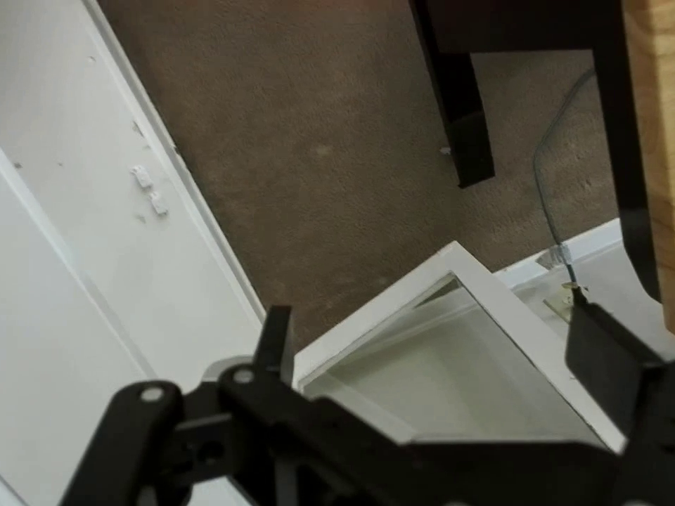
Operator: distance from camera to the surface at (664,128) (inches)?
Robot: 15.4
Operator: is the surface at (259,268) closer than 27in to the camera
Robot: No.
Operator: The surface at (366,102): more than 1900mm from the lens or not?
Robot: No.
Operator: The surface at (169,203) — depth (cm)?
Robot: 99.4
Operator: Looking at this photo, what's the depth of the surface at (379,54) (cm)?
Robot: 106.8
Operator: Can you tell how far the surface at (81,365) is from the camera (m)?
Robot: 0.565
